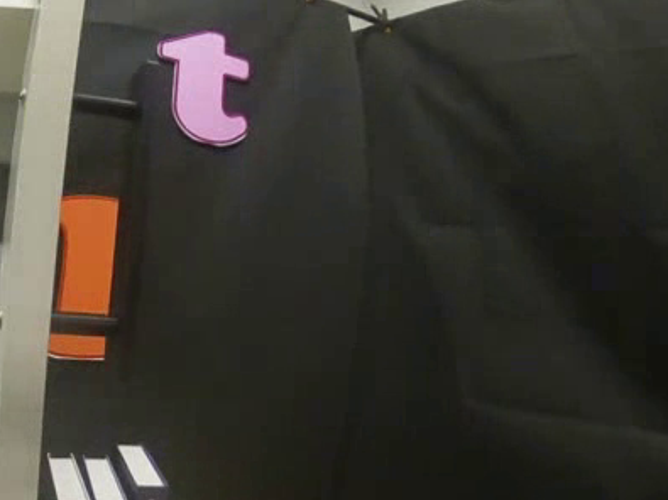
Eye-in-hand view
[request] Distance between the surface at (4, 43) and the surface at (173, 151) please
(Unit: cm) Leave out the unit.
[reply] 50
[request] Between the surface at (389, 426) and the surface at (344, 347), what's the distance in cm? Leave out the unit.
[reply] 21
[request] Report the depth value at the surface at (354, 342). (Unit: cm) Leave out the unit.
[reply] 114
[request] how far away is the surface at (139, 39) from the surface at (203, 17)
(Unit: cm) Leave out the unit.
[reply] 17
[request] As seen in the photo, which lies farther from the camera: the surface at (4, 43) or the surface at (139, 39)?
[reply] surface at (139, 39)
